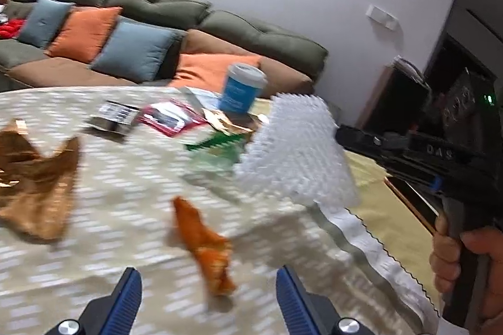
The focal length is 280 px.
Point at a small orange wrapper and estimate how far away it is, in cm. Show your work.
Location: (206, 246)
Endpoints: (189, 253), (222, 236)
Apparent span = √((222 - 189)² + (253 - 236)²) = 37 px
True span ≈ 2.5 cm
Distance from the camera = focal length × true span / apparent span = 280 × 2.5 / 37 = 18.9 cm
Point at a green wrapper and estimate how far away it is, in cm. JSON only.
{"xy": [217, 145], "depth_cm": 27.4}
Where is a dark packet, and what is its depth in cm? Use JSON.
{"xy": [114, 115], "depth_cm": 27.5}
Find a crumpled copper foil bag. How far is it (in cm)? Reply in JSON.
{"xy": [27, 179], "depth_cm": 17.1}
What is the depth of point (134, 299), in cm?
10.5
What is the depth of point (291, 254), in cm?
21.6
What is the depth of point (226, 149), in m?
0.281
